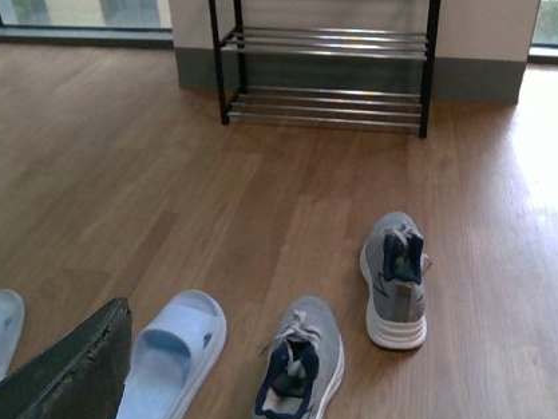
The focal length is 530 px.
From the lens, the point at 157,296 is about 855 mm away.
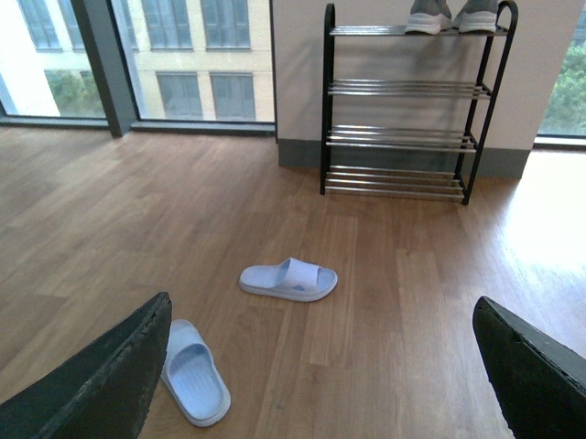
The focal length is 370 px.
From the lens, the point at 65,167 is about 1477 mm away.
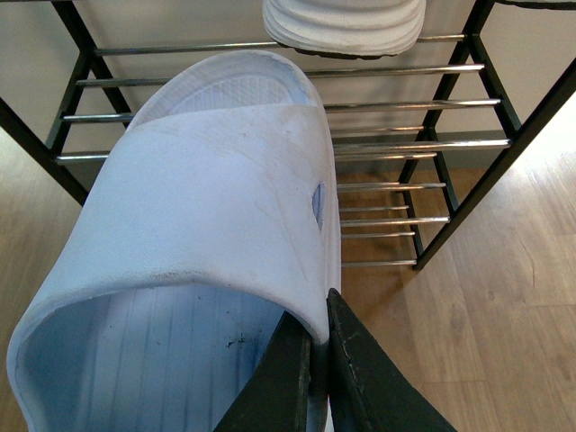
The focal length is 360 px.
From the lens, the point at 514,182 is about 752 mm away.
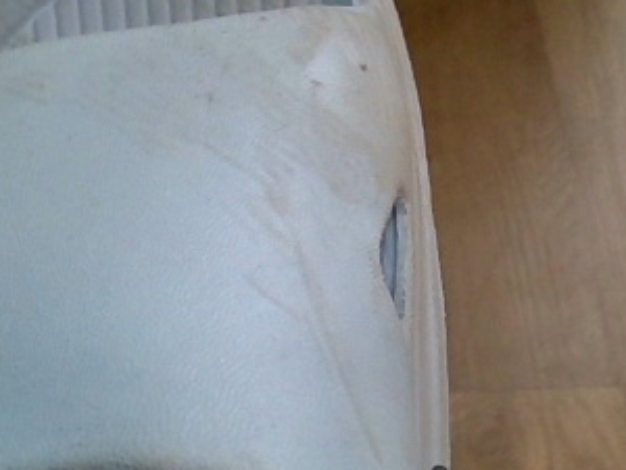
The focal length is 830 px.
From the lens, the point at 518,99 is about 648 mm away.
